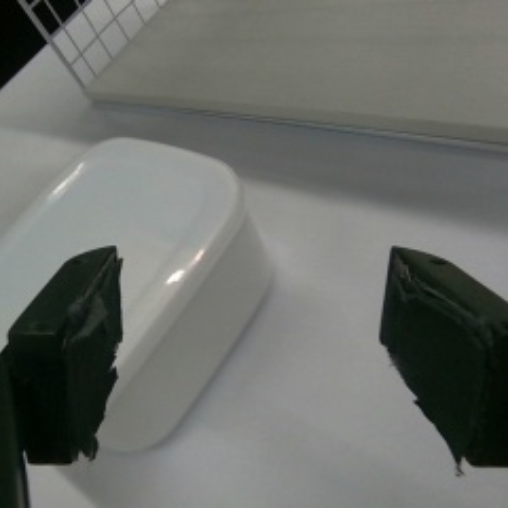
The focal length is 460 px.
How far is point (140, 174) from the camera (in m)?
0.207
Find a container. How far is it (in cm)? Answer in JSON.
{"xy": [161, 318], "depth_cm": 16.4}
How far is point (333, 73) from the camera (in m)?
0.277
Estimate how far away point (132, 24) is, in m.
0.435
